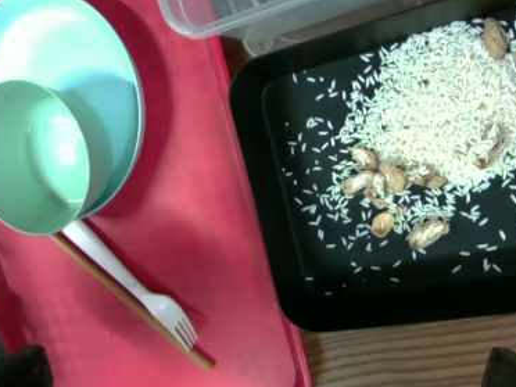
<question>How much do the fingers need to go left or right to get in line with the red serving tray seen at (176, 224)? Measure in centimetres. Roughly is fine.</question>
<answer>left by 7 cm</answer>
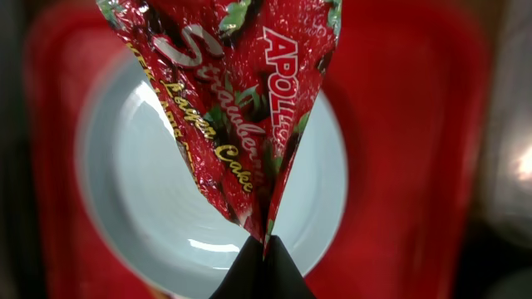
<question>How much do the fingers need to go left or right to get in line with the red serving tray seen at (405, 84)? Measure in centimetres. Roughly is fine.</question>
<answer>right by 8 cm</answer>
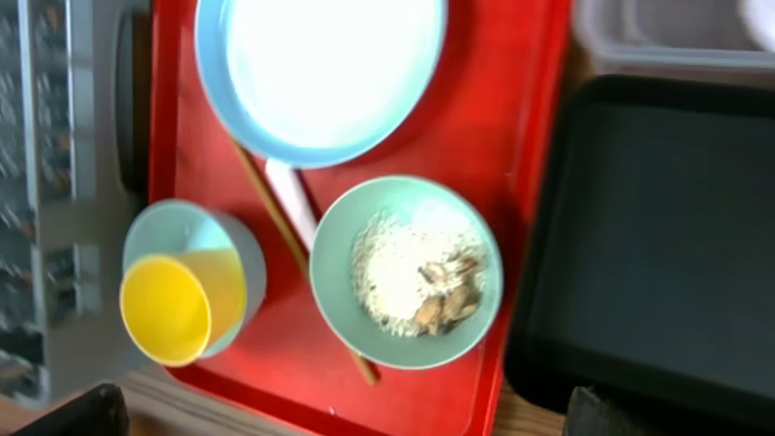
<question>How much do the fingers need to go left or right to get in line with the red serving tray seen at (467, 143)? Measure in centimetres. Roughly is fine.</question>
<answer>right by 8 cm</answer>
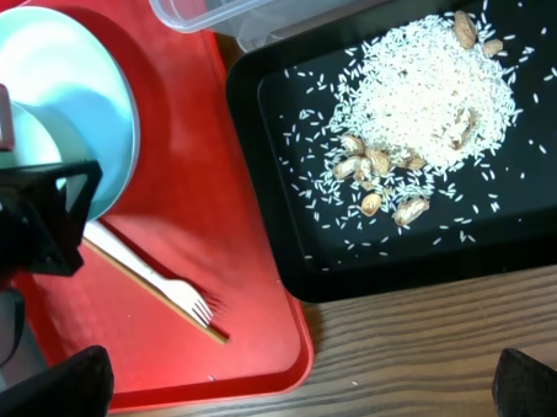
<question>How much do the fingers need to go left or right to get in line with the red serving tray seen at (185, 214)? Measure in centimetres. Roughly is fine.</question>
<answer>left by 11 cm</answer>
